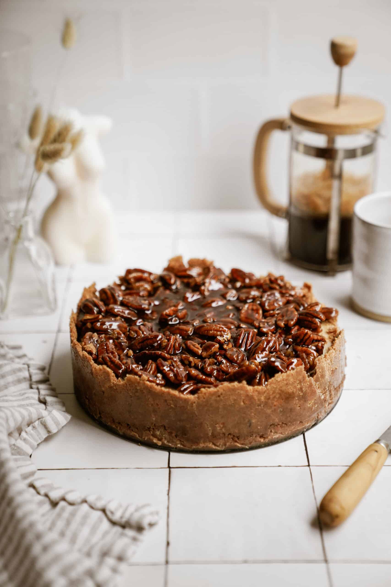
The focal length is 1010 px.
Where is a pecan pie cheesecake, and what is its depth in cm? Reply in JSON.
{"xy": [206, 358], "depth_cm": 78.1}
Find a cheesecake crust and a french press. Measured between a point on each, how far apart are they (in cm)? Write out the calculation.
Cheesecake crust: at (210, 404), depth ≈ 74.2 cm
French press: at (324, 169), depth ≈ 98.8 cm
Difference in the image plane ≈ 23.4 cm
Depth difference = 98.8 - 74.2 = 24.6 cm
Distance = √(difference in the image plane² + depth difference²) = √(23.4² + 24.6²) = 34.0 cm
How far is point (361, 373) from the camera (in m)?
0.865
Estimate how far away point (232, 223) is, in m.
1.136
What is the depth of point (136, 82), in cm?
111.0
